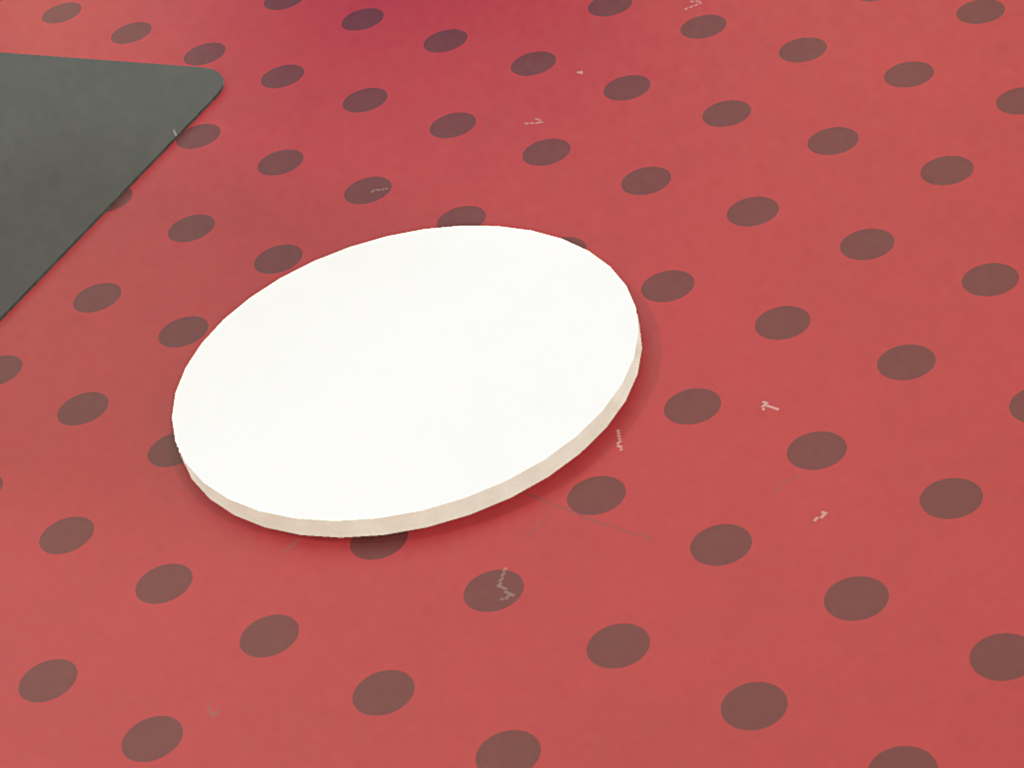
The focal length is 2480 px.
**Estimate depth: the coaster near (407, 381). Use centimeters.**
46.9cm

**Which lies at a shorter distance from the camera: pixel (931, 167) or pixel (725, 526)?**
Pixel (725, 526)

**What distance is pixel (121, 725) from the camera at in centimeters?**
41.5cm

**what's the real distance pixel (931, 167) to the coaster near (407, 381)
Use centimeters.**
11.6cm

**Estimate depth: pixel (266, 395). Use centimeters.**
47.5cm

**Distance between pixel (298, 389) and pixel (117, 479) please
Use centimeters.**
3.8cm

